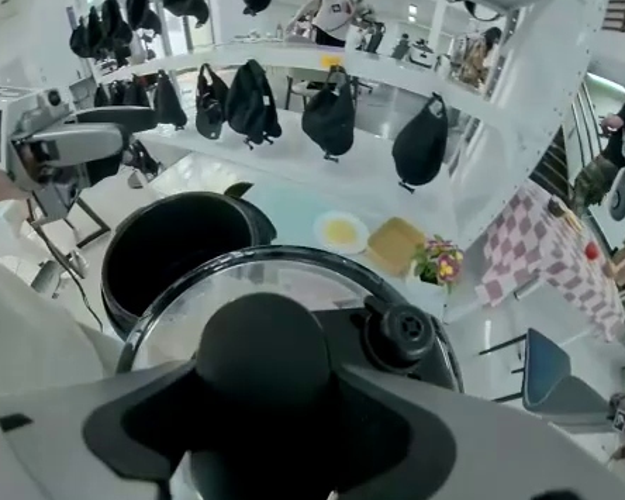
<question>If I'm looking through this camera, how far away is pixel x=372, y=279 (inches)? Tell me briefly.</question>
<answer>Estimated at 6.5 inches.</answer>
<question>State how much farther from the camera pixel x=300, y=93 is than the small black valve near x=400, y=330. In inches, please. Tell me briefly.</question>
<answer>Around 50.2 inches, I think.</answer>
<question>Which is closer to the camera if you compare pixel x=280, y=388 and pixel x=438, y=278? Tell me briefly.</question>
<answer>Pixel x=280, y=388 is nearer the lens.</answer>
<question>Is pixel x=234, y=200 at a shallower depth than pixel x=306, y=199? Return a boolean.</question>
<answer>True</answer>
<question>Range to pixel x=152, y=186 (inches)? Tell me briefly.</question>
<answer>It's about 51.2 inches away.</answer>
